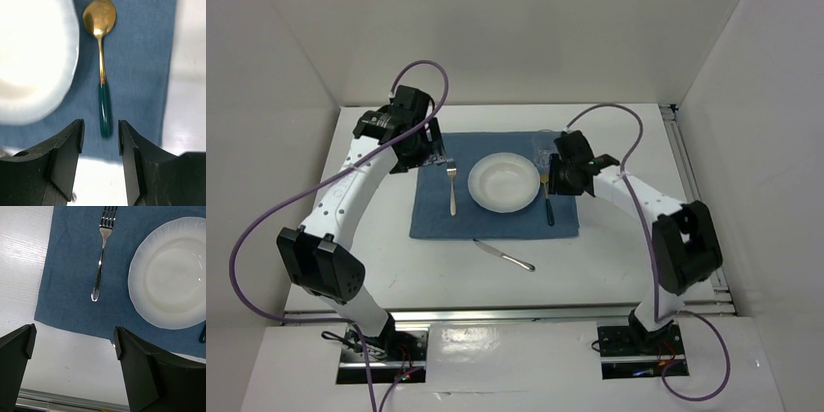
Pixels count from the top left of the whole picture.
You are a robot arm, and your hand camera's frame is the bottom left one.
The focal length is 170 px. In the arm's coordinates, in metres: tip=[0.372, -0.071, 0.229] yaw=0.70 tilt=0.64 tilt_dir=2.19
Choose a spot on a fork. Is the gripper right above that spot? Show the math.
Fork: pixel (100, 262)
Spot straight below the gripper: (72, 294)
Error right in the picture ~ 0.056 m
Error up in the picture ~ 0.064 m
Picture right, in the arm's axes = (cos(yaw), sin(yaw)) = (cos(0.70), sin(0.70)) = (0.765, 0.644)
Picture up, in the arm's axes = (-sin(yaw), cos(yaw)) = (-0.644, 0.765)
Move = error right * picture right + error up * picture up = 0.056 * (0.765, 0.644) + 0.064 * (-0.644, 0.765) = (0.002, 0.085) m
New position = tip + move = (0.372, -0.071) + (0.002, 0.085) = (0.374, 0.014) m
Distance to move = sqrt(0.002**2 + 0.085**2) = 0.085 m
Lined up (within 0.02 m)? 0.085 >= 0.02, so no
